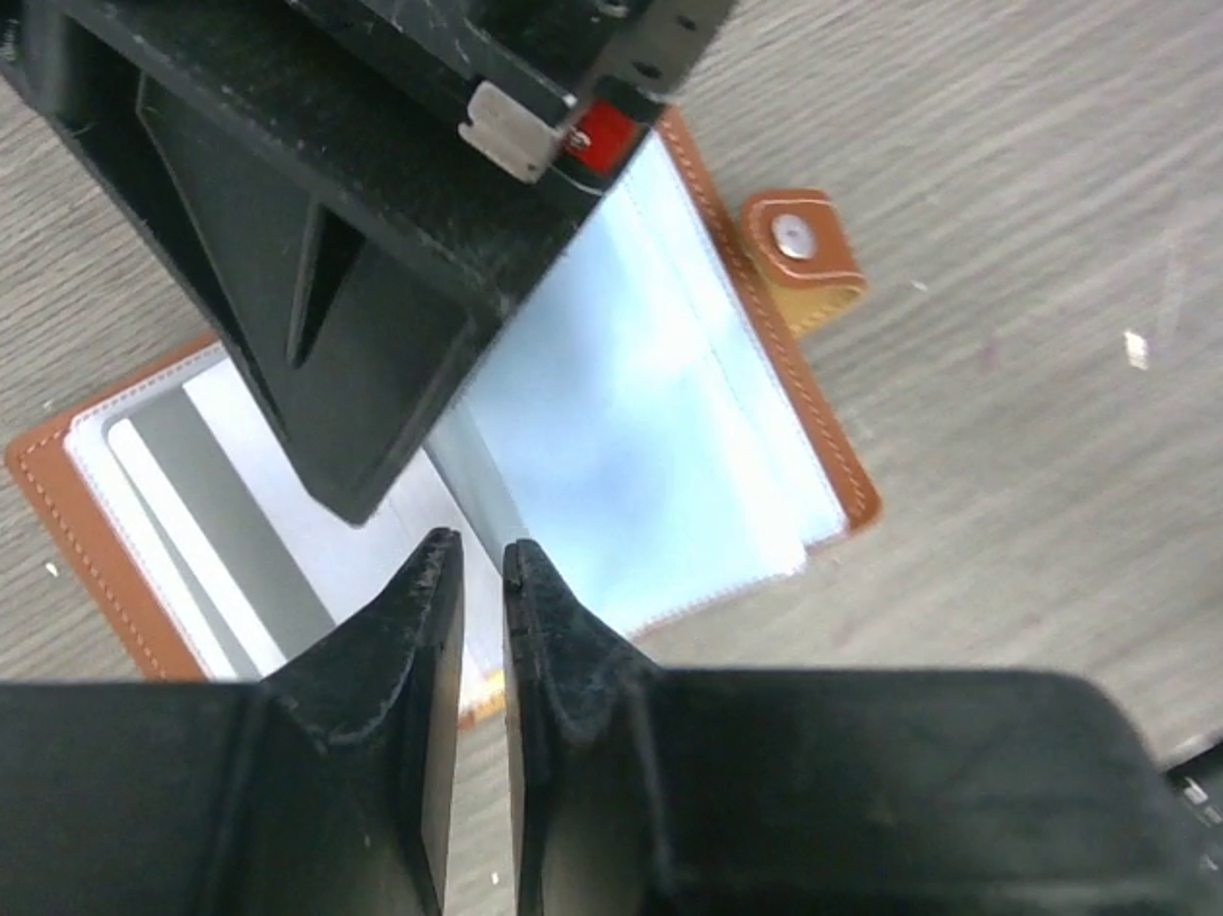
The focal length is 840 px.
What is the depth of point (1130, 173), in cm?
18.6
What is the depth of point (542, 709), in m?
0.073
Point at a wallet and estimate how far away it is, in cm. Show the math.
Position in the image: (639, 445)
Edges: (122, 638), (862, 278)
Size in the image = sqrt((862 - 122)^2 + (638 - 278)^2) = 823 px
True size: about 17.0 cm
Depth = focal length * true size / size in the image = 840 * 17.0 / 823 = 17.4 cm
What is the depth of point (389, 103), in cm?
9.2
